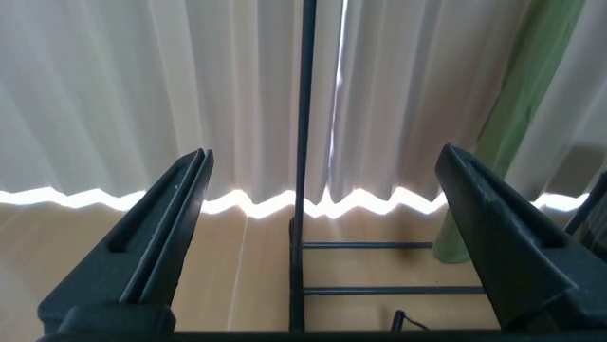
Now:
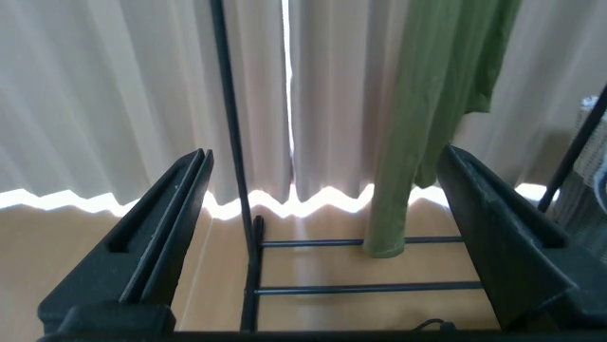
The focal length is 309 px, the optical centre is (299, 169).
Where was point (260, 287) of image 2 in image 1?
[303, 287]
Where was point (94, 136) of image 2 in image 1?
[134, 132]
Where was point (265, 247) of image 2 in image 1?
[303, 248]
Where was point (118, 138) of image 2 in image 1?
[158, 134]
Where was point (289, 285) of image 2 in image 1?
[331, 285]
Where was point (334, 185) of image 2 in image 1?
[365, 187]
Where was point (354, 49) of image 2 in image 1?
[403, 58]
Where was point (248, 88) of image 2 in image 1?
[296, 91]
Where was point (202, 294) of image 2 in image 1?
[245, 293]
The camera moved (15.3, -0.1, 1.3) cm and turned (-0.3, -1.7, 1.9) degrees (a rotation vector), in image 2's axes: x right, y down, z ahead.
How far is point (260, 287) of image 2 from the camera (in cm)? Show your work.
Match in image 1: (303, 287)
Lens distortion: small
With the camera's turn undone = (303, 287) rotated by (0.3, 1.7, -1.9) degrees = (316, 285)
Shift in x = 316 − 260 = 56 px
Pixels from centre = 316 − 299 = 17 px
Depth = (focal length × move right − pixels from centre × move ahead) ÷ shift = (309 × 15.3 − 17 × 1.3) ÷ 56 = (4727.7 − 22.1) ÷ 56 = 4705.6 ÷ 56 = 84.0 cm
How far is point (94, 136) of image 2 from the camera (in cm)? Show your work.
Match in image 1: (134, 132)
Lens distortion: small
With the camera's turn undone = (134, 132) rotated by (0.3, 1.7, -1.9) degrees = (144, 136)
Shift in x = 144 − 94 = 50 px
Pixels from centre = 144 − 299 = -155 px
Depth = (focal length × move right − pixels from centre × move ahead) ÷ shift = (309 × 15.3 − (-155) × 1.3) ÷ 50 = (4727.7 − (-201.5)) ÷ 50 = 4929.2 ÷ 50 = 98.6 cm
